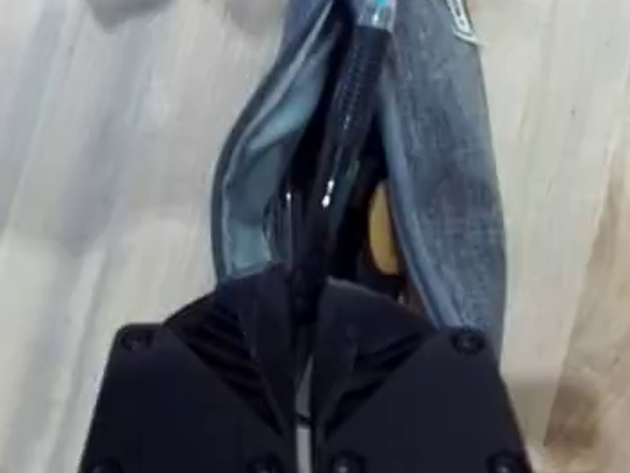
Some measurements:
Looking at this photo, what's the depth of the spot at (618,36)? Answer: 0.313 m
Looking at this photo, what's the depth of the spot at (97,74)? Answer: 0.334 m
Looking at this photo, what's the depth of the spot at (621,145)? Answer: 0.308 m
